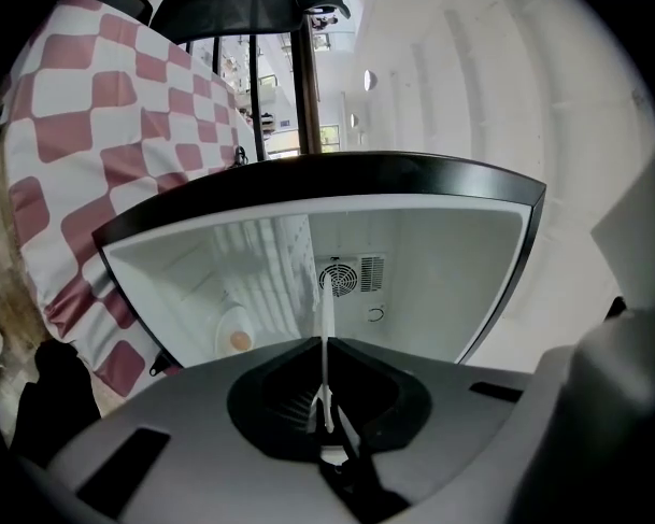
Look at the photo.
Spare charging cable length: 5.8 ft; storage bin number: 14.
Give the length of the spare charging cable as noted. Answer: 5.8 ft
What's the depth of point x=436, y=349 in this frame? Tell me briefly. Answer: The depth is 0.200 meters.
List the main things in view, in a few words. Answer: Checkered cloth, open white compartment, round vent, slotted vent, gripper
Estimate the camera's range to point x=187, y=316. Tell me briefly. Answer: Maybe 0.208 meters.
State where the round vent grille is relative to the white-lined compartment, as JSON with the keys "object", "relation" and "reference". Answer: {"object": "round vent grille", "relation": "in", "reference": "white-lined compartment"}
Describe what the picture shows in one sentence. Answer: A wide-angle view from a gripper looks into an open, white-lined compartment with a black frame and a round vent on its back wall, beside a red-and-white checkered cloth.
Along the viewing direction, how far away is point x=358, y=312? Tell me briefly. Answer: Looks like 0.387 meters.
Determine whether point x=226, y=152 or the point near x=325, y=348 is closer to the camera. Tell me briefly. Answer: The point near x=325, y=348.
